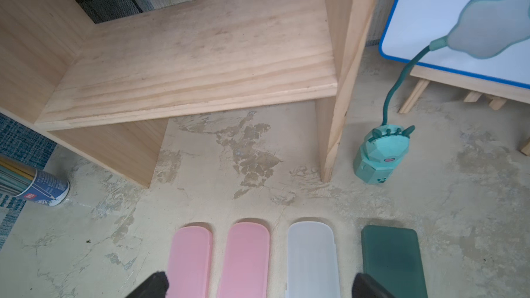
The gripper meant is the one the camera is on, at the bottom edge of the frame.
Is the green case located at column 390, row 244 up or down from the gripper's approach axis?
down

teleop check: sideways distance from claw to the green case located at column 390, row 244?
right by 19.2 centimeters

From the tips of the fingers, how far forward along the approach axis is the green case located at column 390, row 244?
15.6 centimeters

